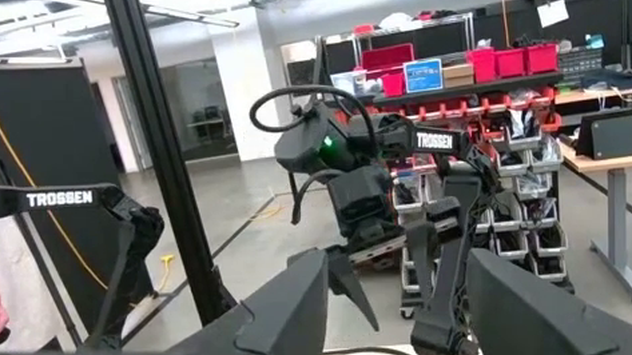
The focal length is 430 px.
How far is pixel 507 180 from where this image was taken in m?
2.203

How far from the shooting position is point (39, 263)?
2486mm

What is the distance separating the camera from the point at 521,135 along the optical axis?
204.5 cm

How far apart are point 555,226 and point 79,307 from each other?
8.985 feet

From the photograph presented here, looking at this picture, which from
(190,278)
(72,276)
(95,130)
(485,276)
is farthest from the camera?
(95,130)

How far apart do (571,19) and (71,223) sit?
16.188ft

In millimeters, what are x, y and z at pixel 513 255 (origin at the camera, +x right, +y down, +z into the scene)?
(1076, 424, 2246)

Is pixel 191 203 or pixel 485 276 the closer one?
pixel 485 276

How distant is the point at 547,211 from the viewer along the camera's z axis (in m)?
2.123

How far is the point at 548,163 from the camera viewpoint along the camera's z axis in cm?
202.9

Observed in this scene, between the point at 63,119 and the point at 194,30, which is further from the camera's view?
the point at 194,30

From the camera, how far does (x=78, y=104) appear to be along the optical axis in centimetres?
297.0

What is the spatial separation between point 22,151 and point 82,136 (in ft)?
1.493

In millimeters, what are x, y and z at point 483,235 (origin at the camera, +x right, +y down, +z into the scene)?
(918, 318, 2288)

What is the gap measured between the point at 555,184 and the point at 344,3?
159.25 inches

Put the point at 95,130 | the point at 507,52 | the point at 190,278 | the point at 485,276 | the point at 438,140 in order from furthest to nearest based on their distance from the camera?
the point at 95,130, the point at 507,52, the point at 190,278, the point at 438,140, the point at 485,276

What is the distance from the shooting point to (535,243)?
2212 mm

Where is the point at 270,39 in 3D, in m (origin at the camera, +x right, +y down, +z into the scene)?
(-0.570, -1.794, 5.765)

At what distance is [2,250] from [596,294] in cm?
311.9

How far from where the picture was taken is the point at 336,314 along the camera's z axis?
2.589m

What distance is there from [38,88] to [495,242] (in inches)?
110.08

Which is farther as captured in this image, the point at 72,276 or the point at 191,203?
the point at 72,276

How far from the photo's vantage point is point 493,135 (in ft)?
6.976
